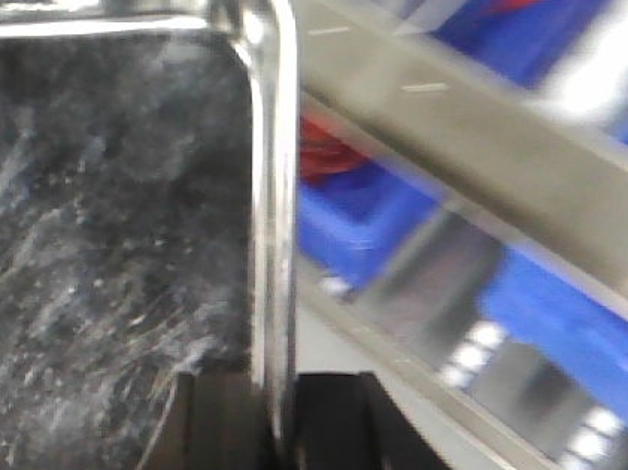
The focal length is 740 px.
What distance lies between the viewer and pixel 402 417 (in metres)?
0.103

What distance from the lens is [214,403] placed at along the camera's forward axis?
10.4 centimetres

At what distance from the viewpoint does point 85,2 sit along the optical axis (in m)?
0.166

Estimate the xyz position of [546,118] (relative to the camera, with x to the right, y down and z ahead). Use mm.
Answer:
(90, -45, 293)

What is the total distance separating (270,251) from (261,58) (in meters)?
0.059

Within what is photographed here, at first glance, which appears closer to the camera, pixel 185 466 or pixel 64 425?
pixel 185 466

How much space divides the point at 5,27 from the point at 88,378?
0.080 metres

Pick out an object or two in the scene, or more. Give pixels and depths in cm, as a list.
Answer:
- steel shelf rail (503, 143): 31.2 cm
- silver tray (12, 188): 14.9 cm

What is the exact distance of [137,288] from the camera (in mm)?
142

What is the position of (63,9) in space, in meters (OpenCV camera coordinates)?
(-0.057, -0.052, 0.165)

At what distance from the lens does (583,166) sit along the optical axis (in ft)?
0.959

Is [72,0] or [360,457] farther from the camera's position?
[72,0]

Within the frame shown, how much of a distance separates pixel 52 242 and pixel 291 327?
5.9 centimetres

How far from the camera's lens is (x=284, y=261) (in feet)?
0.412

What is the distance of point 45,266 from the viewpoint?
14.5 cm

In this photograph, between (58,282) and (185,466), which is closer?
(185,466)

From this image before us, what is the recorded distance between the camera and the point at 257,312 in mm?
122

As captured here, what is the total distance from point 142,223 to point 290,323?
4.6cm
